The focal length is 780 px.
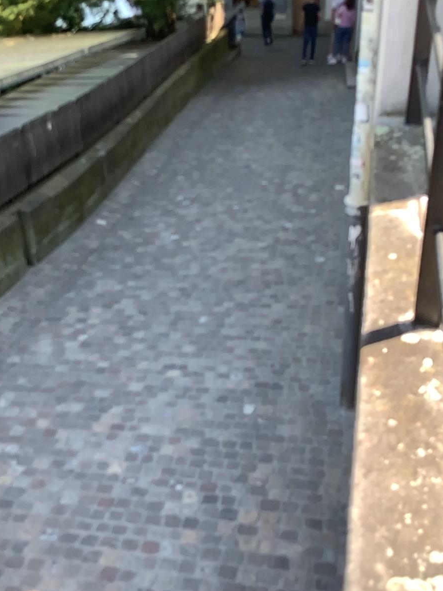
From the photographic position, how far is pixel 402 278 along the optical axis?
2.54 m

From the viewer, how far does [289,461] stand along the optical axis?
4.48m

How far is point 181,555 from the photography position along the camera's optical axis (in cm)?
382

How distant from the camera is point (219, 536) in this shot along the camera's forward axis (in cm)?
393

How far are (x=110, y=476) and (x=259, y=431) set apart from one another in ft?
3.12

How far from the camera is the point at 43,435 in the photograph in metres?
4.82

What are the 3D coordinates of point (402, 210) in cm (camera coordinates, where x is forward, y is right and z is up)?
(299, 69, 32)

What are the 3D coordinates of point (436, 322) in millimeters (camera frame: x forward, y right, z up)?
(2339, 640, -82)

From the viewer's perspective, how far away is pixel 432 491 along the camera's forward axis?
1.76 meters

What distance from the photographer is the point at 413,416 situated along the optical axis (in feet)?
6.46

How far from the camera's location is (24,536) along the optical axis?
397cm

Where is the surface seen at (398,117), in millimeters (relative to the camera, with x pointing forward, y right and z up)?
(3882, 879, 885)

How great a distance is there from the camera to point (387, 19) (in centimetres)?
377
